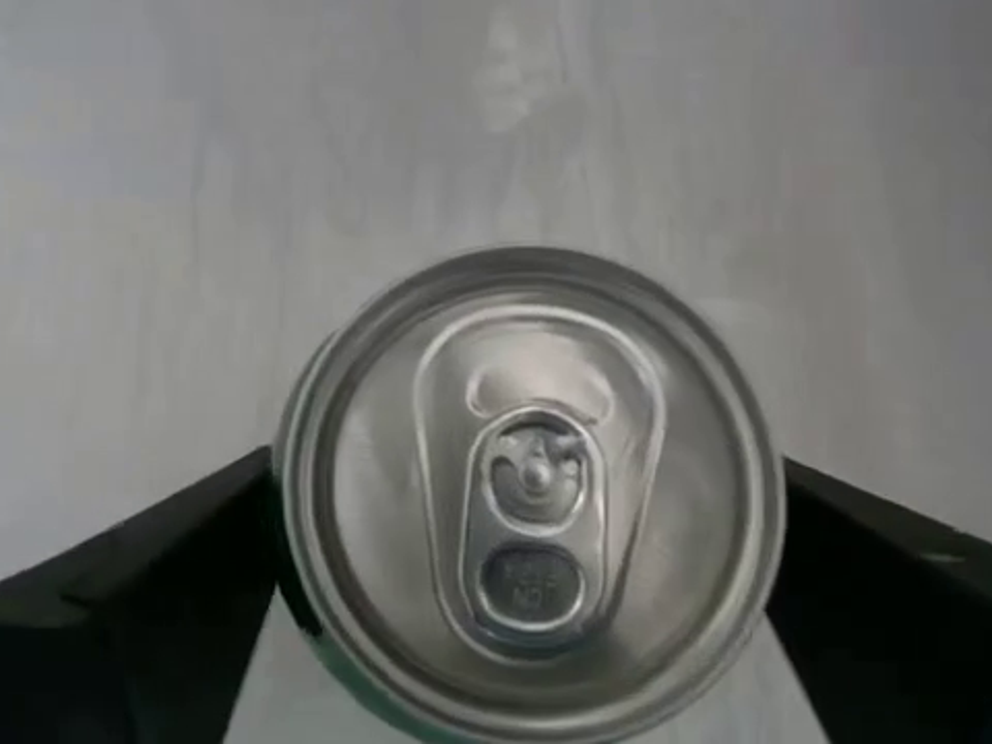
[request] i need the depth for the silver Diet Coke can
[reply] 89 mm.
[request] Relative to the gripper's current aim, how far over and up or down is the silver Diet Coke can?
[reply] Right by 1 mm / up by 13 mm.
